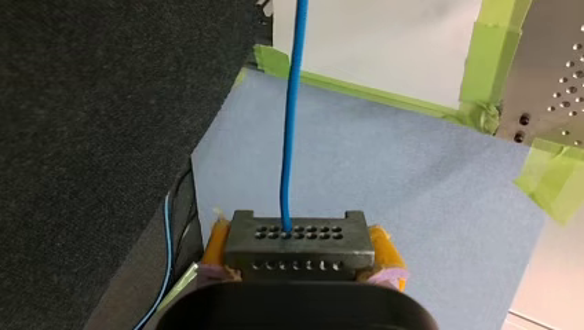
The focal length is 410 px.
camera range to the spot at column 360, row 135: 69.8 cm.
camera-to-spot at column 61, row 204 distance: 40.6 cm.
far object the spot at column 91, row 176 vs the spot at column 309, row 66: The spot at column 309, row 66.
camera range to the spot at column 470, row 242: 73.5 cm.
camera-to-spot at column 105, row 204 distance: 45.5 cm.
the spot at column 435, row 68 distance from viewpoint: 47.2 cm.
